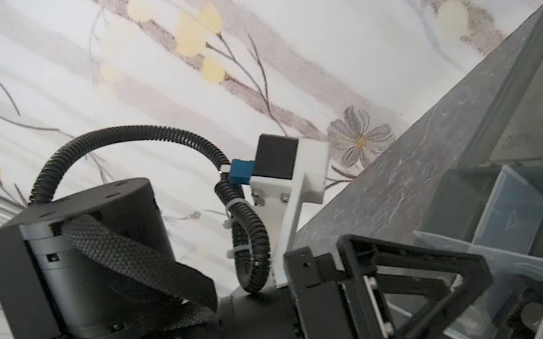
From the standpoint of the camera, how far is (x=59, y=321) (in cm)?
17.5

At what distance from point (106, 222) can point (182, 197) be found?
651 mm

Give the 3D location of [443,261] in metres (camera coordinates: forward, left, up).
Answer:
(0.195, -0.089, -0.045)

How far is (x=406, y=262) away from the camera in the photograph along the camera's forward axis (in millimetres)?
193

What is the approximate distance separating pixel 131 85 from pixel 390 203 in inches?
17.33

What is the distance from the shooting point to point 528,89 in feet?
1.263

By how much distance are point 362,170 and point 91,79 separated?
0.454 m

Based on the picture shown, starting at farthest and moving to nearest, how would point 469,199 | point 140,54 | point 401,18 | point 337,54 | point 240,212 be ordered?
point 140,54, point 337,54, point 401,18, point 469,199, point 240,212

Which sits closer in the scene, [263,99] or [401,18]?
[401,18]

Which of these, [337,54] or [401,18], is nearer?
[401,18]

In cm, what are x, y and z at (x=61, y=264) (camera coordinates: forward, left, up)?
(16.7, 8.6, -3.8)

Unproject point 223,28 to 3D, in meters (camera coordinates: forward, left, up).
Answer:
(0.580, 0.063, 0.178)

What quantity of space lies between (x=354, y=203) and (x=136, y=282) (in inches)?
18.34

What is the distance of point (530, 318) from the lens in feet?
0.749

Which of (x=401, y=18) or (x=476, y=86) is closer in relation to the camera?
(x=476, y=86)

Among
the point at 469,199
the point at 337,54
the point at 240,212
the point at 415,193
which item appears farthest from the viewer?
the point at 337,54

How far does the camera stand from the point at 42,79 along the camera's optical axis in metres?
0.696

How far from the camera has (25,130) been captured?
77.2 centimetres

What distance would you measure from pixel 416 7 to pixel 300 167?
0.365 m

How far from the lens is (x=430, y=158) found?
19.10 inches

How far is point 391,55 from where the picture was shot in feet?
1.800

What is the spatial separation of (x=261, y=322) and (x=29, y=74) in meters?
0.665

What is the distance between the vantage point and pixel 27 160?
0.816m
